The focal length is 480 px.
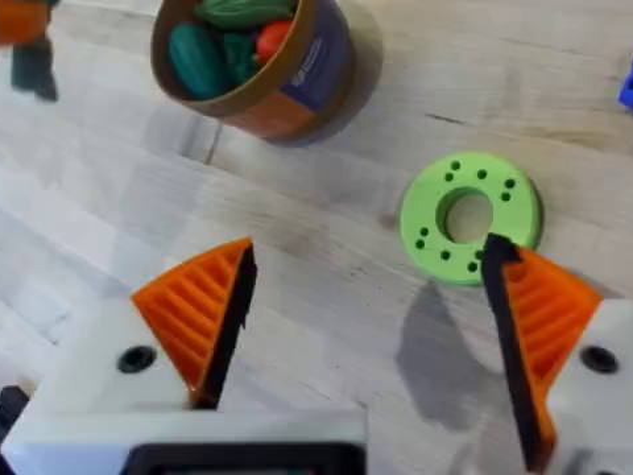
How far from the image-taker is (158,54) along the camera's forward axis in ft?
1.232

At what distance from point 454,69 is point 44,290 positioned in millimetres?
483

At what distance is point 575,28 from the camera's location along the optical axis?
30.6 cm

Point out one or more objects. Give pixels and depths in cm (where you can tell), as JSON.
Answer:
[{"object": "table", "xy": [628, 185], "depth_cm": 27.3}, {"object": "bucket", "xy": [305, 73], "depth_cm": 33.1}, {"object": "green ring disc", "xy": [472, 217]}]

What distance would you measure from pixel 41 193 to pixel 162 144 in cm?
19.8

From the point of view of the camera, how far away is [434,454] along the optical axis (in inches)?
11.97

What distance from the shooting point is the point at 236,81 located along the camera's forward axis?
35.6 centimetres

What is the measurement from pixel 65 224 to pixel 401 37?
0.416 meters

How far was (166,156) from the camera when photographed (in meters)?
0.493

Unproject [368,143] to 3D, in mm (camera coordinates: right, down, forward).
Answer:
(41, -74, 373)

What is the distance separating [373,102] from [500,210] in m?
0.143

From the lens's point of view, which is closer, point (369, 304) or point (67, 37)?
point (369, 304)

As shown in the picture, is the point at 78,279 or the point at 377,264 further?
the point at 78,279

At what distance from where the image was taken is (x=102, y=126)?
55.9 cm

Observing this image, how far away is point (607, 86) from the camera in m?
0.289

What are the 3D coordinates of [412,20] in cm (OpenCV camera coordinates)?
(7.6, -17.2, 37.4)

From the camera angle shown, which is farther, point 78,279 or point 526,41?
point 78,279

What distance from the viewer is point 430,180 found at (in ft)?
1.049
